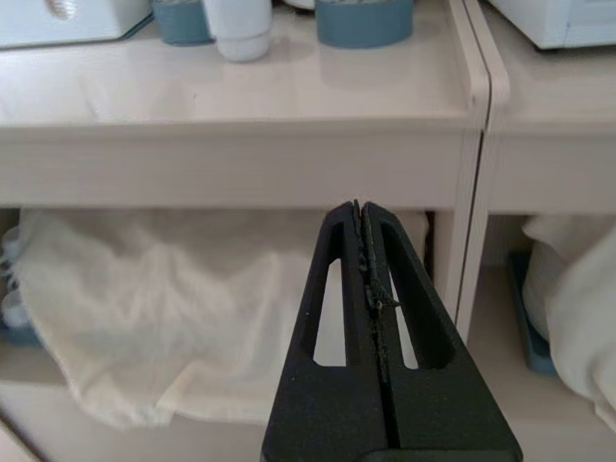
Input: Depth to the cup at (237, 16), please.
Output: ~20.9 in.
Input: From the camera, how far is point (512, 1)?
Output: ~21.1 in.
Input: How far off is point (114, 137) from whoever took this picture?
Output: ~18.7 in.
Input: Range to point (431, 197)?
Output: ~18.5 in.
